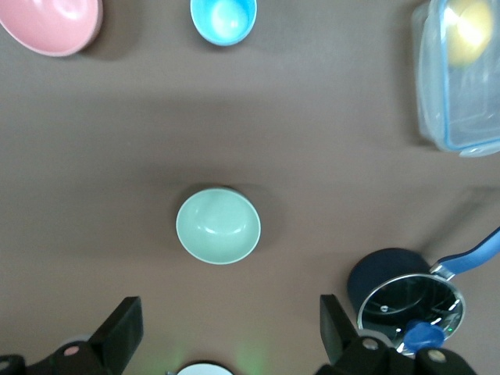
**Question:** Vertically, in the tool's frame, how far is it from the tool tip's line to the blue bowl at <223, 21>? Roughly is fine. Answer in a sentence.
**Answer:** In the eye-in-hand camera, the up/down gap between the gripper's aim and the blue bowl at <223, 21> is 0.26 metres up.

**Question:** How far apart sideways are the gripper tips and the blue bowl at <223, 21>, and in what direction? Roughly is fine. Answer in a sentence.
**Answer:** With respect to the gripper tips, the lateral displacement of the blue bowl at <223, 21> is 0.03 metres to the left.

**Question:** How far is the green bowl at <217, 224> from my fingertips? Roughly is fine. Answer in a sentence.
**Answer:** Measured at the fingertips, my distance to the green bowl at <217, 224> is 0.37 metres.

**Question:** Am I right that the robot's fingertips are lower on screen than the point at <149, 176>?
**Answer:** Yes.

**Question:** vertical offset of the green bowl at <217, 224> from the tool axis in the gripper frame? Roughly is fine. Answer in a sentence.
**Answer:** The up/down move of the end effector in its own frame that lines it up with the green bowl at <217, 224> is 0.05 metres down.

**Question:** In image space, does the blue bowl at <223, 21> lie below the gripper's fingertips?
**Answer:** No.

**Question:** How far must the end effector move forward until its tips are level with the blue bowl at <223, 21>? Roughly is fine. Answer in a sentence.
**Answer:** For the fingertips to be even with the blue bowl at <223, 21>, the arm must advance 0.28 metres.

